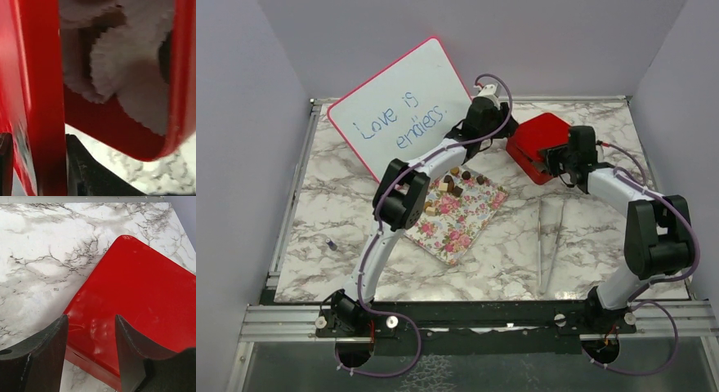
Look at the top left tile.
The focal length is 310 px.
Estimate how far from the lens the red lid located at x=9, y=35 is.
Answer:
Looks like 0.104m.
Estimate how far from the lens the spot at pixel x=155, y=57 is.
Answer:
Looks like 0.197m.
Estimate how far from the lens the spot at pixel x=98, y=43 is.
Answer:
Looks like 0.204m.
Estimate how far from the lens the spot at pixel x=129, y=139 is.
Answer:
Looks like 0.172m.
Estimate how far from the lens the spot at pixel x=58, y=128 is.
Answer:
Looks like 0.116m.
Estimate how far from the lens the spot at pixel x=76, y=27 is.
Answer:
Looks like 0.219m.
